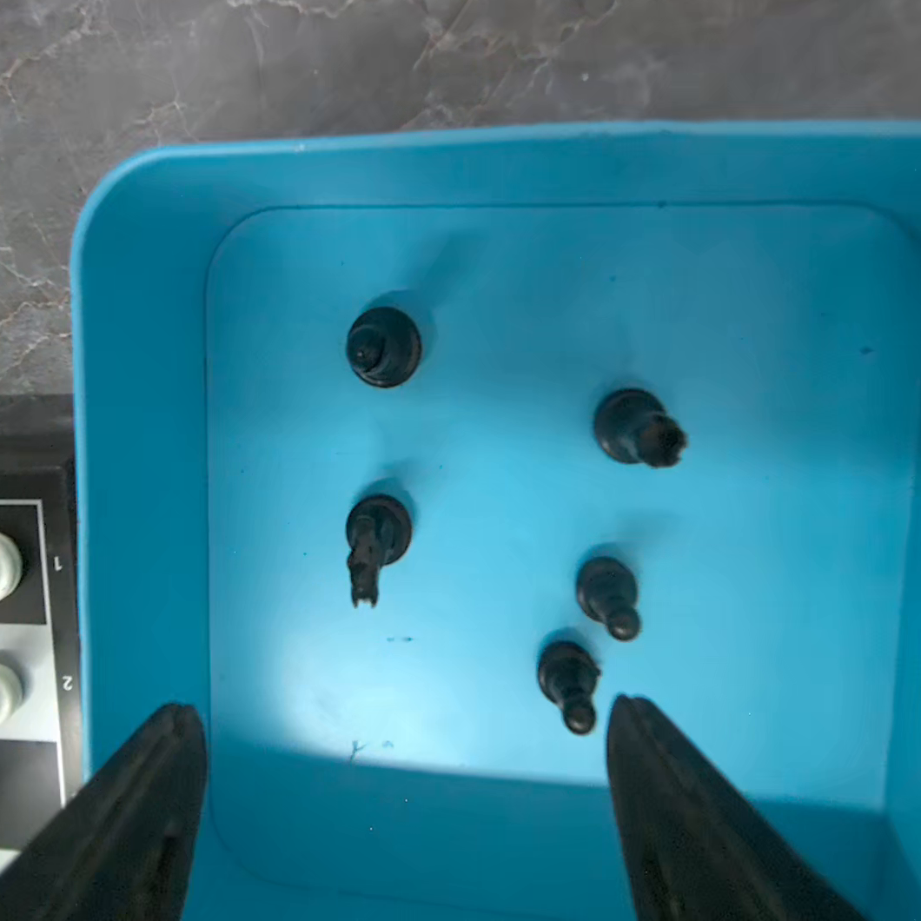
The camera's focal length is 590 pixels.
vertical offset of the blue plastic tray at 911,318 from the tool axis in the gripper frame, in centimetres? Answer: 4.0 cm up.
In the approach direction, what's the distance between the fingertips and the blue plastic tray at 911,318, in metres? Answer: 0.070 m.
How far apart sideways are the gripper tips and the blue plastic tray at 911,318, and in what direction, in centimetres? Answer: 12.4 cm to the right.
